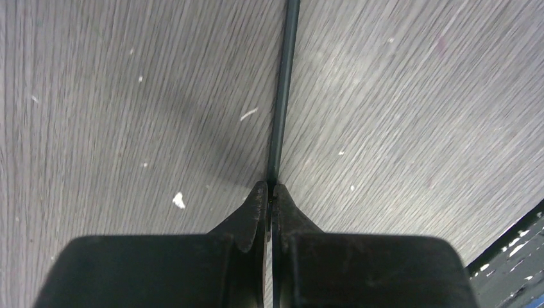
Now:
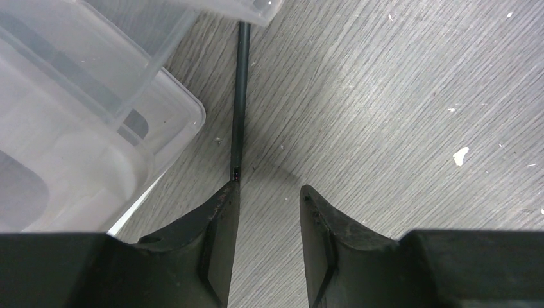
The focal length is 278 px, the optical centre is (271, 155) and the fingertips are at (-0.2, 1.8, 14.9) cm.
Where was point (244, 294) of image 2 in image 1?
out of view
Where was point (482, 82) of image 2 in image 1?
[156, 138]
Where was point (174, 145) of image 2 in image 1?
out of view
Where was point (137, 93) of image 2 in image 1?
out of view
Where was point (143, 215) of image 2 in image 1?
out of view
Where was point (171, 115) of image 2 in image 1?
out of view
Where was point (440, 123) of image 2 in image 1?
[142, 178]
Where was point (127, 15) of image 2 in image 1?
out of view
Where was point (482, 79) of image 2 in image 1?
[153, 135]
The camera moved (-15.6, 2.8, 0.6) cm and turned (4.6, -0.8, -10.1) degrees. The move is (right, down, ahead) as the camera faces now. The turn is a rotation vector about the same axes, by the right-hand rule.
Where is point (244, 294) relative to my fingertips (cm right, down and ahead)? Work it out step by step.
In image 1: out of view, so can't triangulate
Estimated depth ≈ 19.8 cm
Right of the camera = (x − centre x) × depth / focal length = (244 − 271) × 19.8 / 278 = -1.9 cm
Down from the camera = (y − centre y) × depth / focal length = (294 − 155) × 19.8 / 278 = 9.9 cm
Offset = (right, down, depth) − fingertips = (-1.9, 9.9, 19.8) − (-0.2, 1.8, 14.9) = (-1.7, 8.1, 4.9) cm
Between the fingers? no
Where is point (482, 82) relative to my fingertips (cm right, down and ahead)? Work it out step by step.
In image 1: (156, 138)
Lens distortion: small
Corrected for the turn = (156, 138) rotated by (-4.6, 0.8, 10.1) degrees = (164, 141)
Shift in x = 164 − 482 = -318 px
Pixels from centre = 164 − 271 = -107 px
Depth = (focal length × move right − pixels from centre × move ahead) / shift = (278 × (-15.6) − (-107) × 0.6) / (-318) = (-4336.8 − (-64.2)) / (-318) = -4272.6 / (-318) = 13.4 cm
Right of the camera ≈ 10.3 cm
Down from the camera ≈ -3.6 cm
Offset = (right, down, depth) − fingertips = (10.3, -3.6, 13.4) − (-0.2, 1.8, 14.9) = (10.5, -5.4, -1.5) cm
Between the fingers? no
